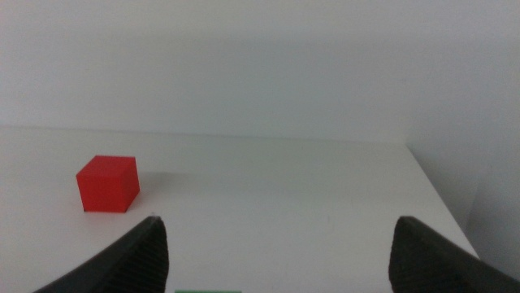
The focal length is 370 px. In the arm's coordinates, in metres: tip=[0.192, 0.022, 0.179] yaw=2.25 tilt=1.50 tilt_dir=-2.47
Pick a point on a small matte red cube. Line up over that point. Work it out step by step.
Small matte red cube: at (107, 184)
Going straight down, the gripper lands: below the picture
Gap right in the picture: about -0.174 m
Gap up in the picture: about 0.272 m
Picture right, in the arm's axes = (cos(yaw), sin(yaw)) = (cos(2.25), sin(2.25)) = (-0.628, 0.778)
Picture up, in the arm's axes = (-sin(yaw), cos(yaw)) = (-0.778, -0.628)
Move = gap right * picture right + gap up * picture up = -0.174 * (-0.628, 0.778) + 0.272 * (-0.778, -0.628) = (-0.102, -0.306) m
Goal = tip + move = (0.192, 0.022) + (-0.102, -0.306) = (0.090, -0.284) m
Distance to move = sqrt((-0.102)^2 + (-0.306)^2) = 0.323 m
Lined up to begin with (within 0.02 m)? 0.323 >= 0.02, so no
